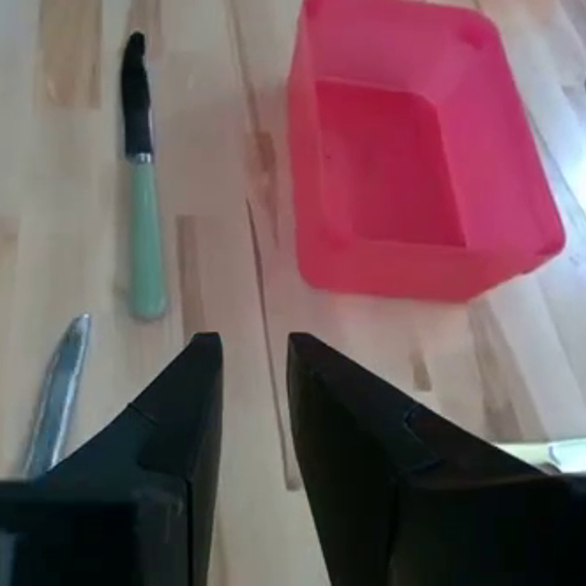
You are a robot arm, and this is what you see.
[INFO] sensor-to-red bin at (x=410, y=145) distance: 38.8 centimeters.
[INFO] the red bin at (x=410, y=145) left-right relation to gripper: Right.
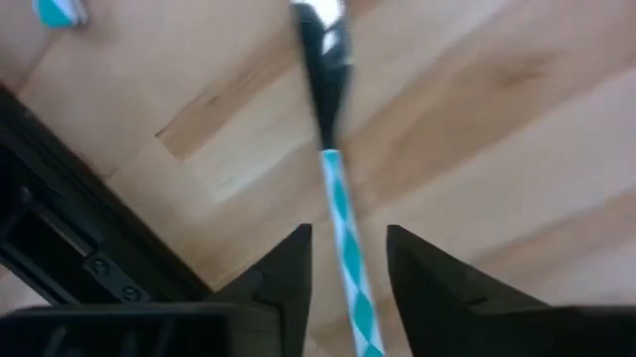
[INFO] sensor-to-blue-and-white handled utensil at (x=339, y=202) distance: 14.0 centimeters.
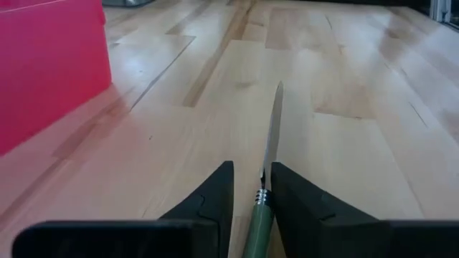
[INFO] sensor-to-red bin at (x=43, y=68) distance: 13.9 centimeters.
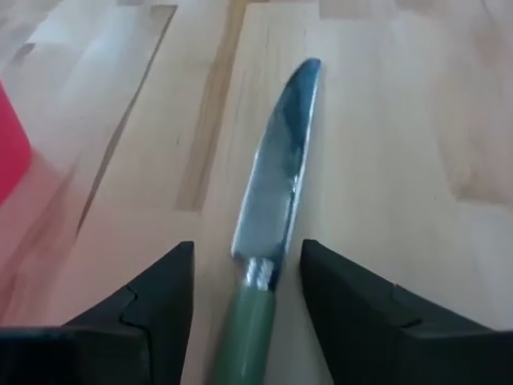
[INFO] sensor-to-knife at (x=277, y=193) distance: 11.3 centimeters.
